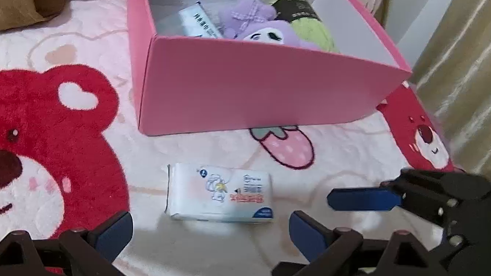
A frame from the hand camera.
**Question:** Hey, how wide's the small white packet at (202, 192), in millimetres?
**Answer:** About 42 millimetres.

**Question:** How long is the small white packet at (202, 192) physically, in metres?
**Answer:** 0.082 metres, roughly.

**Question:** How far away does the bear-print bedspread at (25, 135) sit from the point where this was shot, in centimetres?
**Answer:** It's 19.6 centimetres away.

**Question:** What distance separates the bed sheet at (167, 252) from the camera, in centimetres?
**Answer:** The camera is 18.9 centimetres from the bed sheet at (167, 252).

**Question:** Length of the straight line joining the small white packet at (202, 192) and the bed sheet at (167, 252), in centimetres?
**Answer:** About 5.1 centimetres apart.

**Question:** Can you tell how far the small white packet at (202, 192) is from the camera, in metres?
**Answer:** About 0.202 metres.

